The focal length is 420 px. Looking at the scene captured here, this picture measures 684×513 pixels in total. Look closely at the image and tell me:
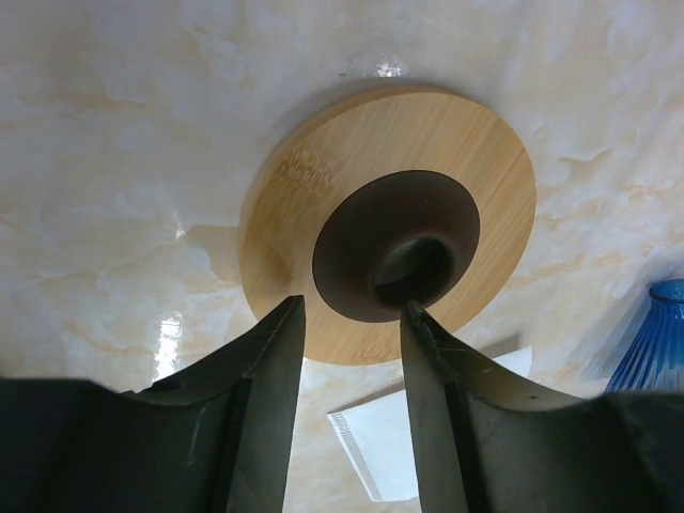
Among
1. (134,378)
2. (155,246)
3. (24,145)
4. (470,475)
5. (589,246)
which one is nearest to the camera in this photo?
(470,475)

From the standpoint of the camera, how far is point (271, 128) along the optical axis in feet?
0.44

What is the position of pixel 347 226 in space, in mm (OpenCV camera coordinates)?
(0, -11, 145)

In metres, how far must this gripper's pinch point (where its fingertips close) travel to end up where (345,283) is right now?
0.01

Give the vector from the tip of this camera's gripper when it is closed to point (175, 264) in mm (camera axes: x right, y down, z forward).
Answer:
(-63, -16, 0)

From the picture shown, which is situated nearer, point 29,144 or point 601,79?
point 29,144

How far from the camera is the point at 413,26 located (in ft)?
0.42

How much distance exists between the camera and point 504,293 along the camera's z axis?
0.21m

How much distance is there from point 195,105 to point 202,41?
18 mm

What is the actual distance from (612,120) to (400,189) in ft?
0.34

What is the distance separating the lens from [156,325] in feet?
0.53

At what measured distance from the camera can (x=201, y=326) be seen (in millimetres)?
168

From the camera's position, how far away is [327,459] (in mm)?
247

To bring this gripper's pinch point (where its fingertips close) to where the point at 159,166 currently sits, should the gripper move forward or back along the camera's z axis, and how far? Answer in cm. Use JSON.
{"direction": "back", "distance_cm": 1.9}

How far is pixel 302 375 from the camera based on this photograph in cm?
20.1

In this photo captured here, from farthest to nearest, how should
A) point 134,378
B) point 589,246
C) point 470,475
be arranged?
point 589,246, point 134,378, point 470,475

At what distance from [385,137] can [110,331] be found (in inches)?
4.88

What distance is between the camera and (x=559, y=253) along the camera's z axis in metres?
0.21

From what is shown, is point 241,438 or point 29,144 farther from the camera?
point 29,144

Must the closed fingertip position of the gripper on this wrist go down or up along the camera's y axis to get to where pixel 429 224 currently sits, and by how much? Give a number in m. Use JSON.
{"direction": "up", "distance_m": 0.030}

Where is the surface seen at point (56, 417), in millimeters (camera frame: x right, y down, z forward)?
(-23, 13, 33)

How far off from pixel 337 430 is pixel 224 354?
16.0 cm

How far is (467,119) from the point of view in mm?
139

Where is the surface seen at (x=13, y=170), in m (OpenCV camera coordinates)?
(-0.096, -0.025, 0.119)

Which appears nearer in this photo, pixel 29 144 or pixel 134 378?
pixel 29 144

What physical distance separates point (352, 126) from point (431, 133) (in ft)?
0.09

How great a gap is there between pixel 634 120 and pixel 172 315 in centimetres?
20.6
